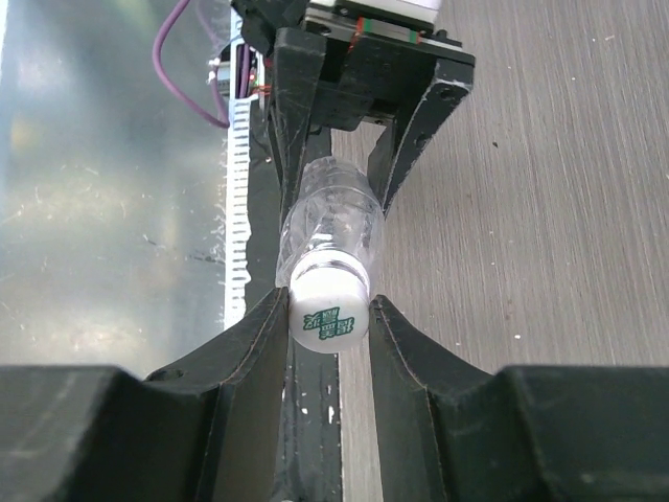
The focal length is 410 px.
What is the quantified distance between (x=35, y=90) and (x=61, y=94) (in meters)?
0.041

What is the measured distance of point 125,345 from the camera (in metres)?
0.471

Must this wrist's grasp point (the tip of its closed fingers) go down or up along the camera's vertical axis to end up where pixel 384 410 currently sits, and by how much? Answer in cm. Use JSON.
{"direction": "down", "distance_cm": 2.3}

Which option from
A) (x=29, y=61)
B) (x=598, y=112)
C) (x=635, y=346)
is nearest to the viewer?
(x=635, y=346)

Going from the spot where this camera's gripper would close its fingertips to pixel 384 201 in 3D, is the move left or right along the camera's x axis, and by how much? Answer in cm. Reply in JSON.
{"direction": "right", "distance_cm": 3.2}

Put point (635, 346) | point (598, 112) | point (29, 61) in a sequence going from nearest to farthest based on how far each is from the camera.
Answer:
point (635, 346) → point (598, 112) → point (29, 61)

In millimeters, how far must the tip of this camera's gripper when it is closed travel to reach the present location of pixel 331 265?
13

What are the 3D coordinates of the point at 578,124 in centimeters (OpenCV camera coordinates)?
(27.5, -14.2, 45.9)

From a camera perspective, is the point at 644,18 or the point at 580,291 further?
the point at 644,18

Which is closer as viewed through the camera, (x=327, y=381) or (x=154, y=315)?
(x=327, y=381)

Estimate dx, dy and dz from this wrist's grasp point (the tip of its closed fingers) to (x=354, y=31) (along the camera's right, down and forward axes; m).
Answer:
(0.012, -0.121, 0.042)

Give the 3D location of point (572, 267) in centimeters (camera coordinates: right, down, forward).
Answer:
(25.1, 1.8, 43.2)

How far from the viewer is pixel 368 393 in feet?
1.422

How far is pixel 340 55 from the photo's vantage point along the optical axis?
20.8 cm

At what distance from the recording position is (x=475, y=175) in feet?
1.516

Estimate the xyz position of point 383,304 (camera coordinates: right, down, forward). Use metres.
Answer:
(0.015, 0.017, 0.128)

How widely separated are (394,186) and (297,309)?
0.412 ft

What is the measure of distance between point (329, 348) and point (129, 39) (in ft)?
1.921

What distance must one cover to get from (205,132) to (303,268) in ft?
1.361

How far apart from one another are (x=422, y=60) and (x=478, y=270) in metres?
0.292

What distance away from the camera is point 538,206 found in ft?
1.468

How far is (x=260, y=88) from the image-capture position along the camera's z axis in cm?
50.3

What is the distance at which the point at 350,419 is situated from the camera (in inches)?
16.96

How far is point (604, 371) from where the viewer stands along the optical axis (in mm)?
34

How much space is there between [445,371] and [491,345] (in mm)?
387

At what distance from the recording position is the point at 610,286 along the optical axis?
42.4 cm

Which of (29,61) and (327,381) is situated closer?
(327,381)
